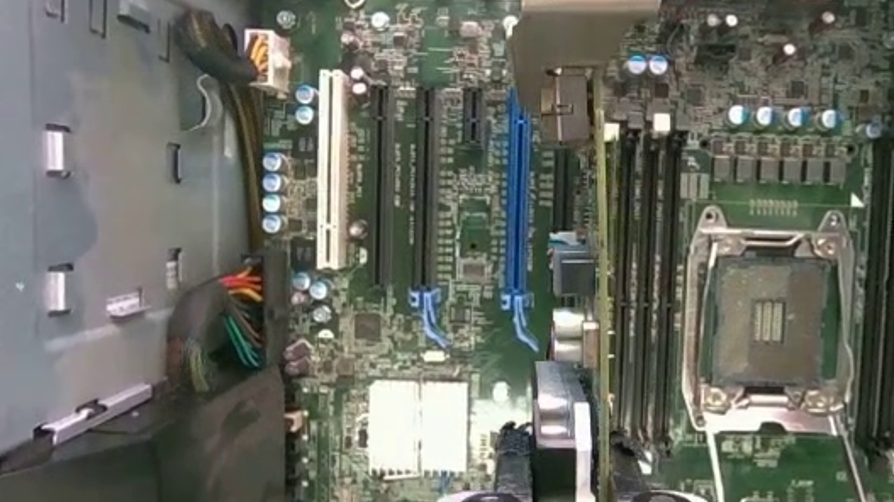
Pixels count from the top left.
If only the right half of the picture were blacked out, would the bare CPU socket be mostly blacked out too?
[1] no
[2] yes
[2] yes
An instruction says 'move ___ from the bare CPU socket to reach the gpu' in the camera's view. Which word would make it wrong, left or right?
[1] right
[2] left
[1] right
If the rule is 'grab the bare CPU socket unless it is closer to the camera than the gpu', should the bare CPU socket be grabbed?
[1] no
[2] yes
[2] yes
